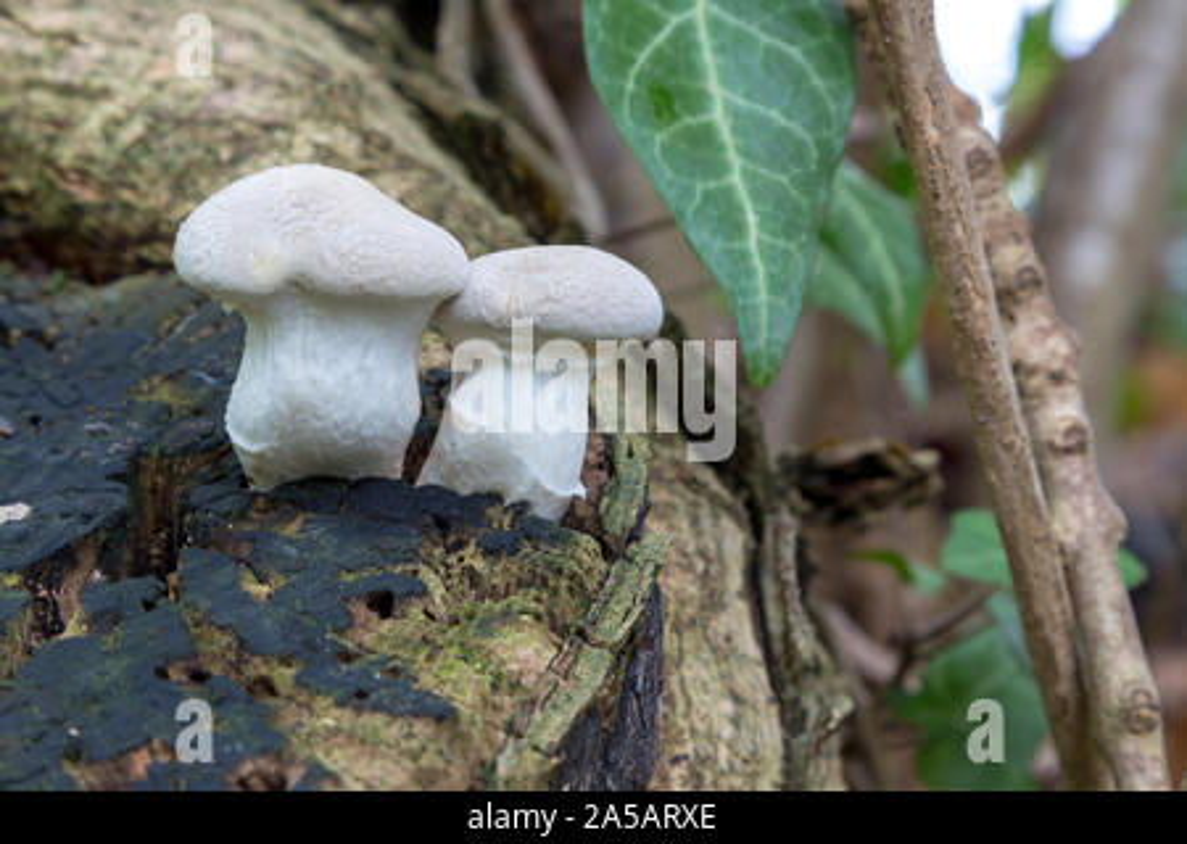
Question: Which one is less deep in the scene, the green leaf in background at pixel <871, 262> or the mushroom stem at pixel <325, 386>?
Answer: mushroom stem

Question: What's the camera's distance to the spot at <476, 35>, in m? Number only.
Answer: 0.317

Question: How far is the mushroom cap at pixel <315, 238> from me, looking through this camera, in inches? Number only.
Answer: 6.6

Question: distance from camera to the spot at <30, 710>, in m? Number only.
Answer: 0.157

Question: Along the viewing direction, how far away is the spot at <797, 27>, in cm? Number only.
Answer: 21.1

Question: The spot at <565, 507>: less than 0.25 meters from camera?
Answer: Yes

